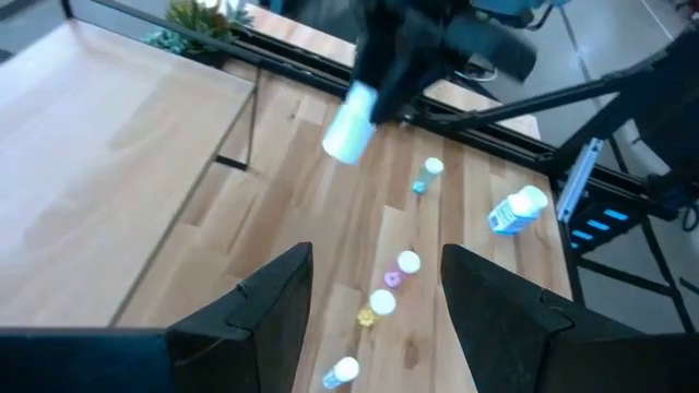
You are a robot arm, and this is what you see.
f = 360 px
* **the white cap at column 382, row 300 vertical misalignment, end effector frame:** 17 centimeters down
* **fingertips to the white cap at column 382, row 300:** 28 centimeters
